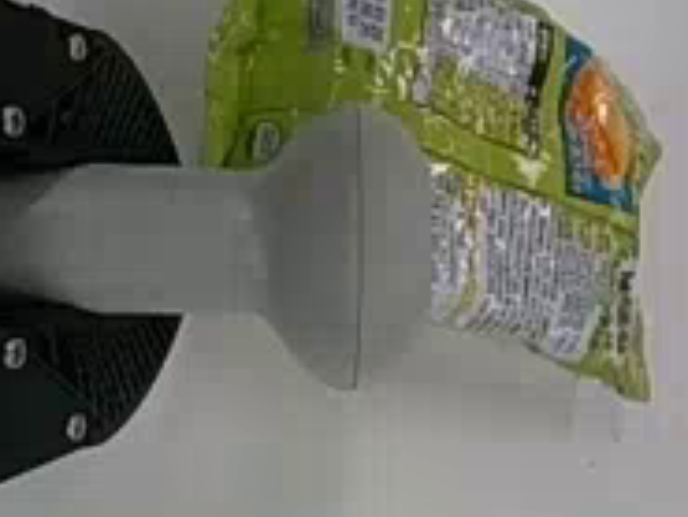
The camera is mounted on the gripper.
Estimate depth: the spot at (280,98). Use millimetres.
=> 270 millimetres
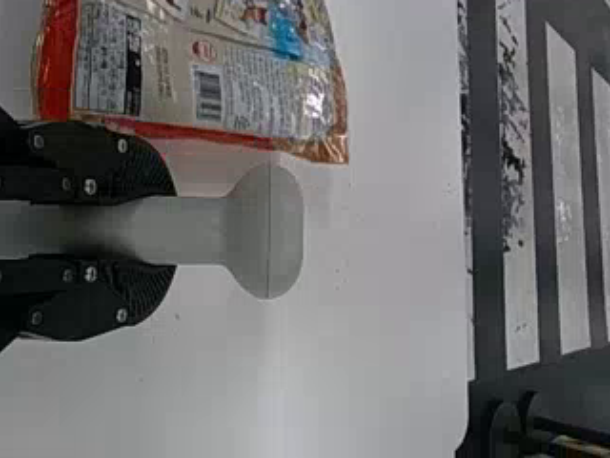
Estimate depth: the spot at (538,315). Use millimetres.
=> 2429 millimetres
